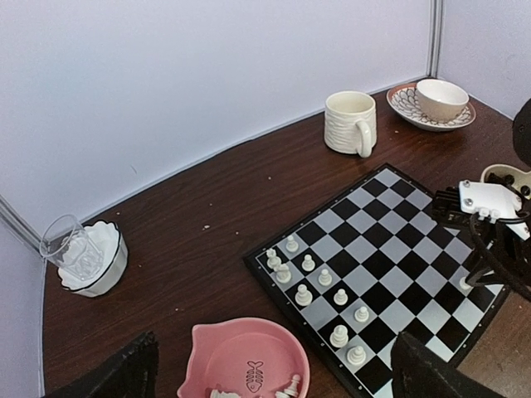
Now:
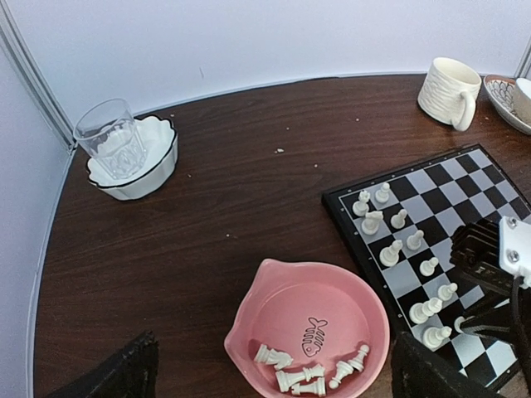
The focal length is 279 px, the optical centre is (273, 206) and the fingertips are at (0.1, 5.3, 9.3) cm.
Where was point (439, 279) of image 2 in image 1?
[354, 305]
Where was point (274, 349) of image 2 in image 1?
[224, 391]
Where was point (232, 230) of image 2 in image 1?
[179, 305]
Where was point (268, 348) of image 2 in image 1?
[219, 392]
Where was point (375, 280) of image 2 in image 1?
[295, 320]
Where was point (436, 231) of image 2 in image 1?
[346, 263]
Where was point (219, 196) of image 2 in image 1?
[165, 278]
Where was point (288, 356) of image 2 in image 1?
[236, 395]
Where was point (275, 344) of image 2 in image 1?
[224, 388]
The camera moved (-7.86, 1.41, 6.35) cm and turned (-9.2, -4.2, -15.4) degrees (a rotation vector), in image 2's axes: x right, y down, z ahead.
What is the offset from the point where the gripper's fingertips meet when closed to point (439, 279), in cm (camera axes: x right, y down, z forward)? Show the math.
Same point in image 1: (354, 305)
Lens distortion: too large to triangulate
Depth ≈ 24.0 cm
Right of the camera ≈ 16.7 cm
Down from the camera ≈ 7.3 cm
From the fingertips = (right, down, depth) - fingertips = (16.7, 7.3, 24.0) - (0.1, 5.3, 9.3) = (16.6, 2.0, 14.7) cm
Between the fingers? no
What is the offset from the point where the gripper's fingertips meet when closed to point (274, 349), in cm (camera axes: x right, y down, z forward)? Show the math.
Same point in image 1: (224, 391)
Lens distortion: too large to triangulate
Depth ≈ 22.4 cm
Right of the camera ≈ 0.1 cm
Down from the camera ≈ 12.6 cm
From the fingertips = (right, down, depth) - fingertips = (0.1, 12.6, 22.4) - (0.1, 5.3, 9.3) = (0.0, 7.3, 13.1) cm
Between the fingers? no
